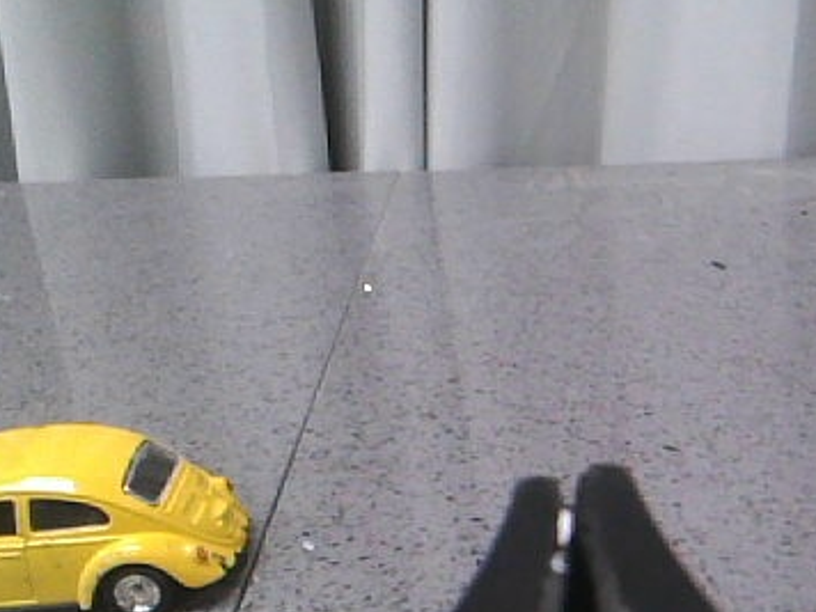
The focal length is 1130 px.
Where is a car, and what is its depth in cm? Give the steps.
Position in the image: (63, 514)
Endpoints: (32, 428), (45, 606)
Size in the image = sqrt((45 - 32)^2 + (606 - 428)^2) = 178 px
True size ≈ 4.7 cm
Depth = focal length * true size / size in the image = 1130 * 4.7 / 178 = 29.8 cm
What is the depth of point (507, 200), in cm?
63.5
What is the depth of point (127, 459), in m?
0.30
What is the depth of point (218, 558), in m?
0.30
